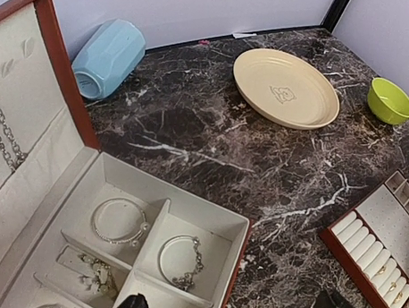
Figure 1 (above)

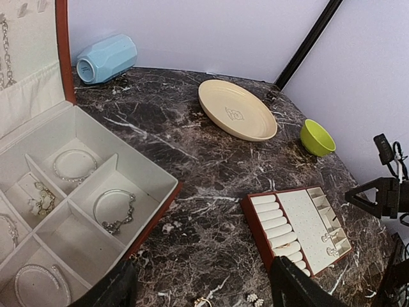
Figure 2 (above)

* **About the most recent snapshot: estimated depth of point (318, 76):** 70.3 centimetres
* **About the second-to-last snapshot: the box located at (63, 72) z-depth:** 23.9 centimetres
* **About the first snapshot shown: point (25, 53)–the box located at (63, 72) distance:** 4.2 centimetres
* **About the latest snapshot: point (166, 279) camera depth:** 21.5 centimetres
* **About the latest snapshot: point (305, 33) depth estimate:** 66.3 centimetres
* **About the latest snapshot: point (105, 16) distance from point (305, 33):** 68.2 centimetres
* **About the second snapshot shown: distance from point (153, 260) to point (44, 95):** 23.3 centimetres
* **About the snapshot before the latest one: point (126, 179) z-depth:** 31.8 centimetres
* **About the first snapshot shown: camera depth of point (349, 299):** 31.9 centimetres
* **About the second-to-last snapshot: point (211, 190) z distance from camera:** 37.8 centimetres
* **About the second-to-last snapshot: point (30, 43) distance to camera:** 20.3 centimetres
